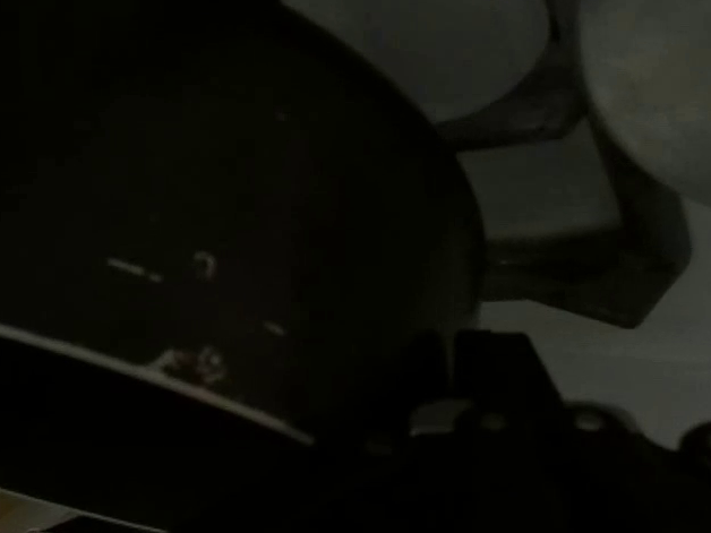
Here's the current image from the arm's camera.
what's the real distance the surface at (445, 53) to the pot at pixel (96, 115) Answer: approximately 0.129 meters
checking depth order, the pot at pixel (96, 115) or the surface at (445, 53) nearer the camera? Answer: the pot at pixel (96, 115)
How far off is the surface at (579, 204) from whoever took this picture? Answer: approximately 0.274 meters
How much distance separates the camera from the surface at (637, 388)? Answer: approximately 0.370 meters
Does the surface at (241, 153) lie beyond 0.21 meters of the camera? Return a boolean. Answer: false
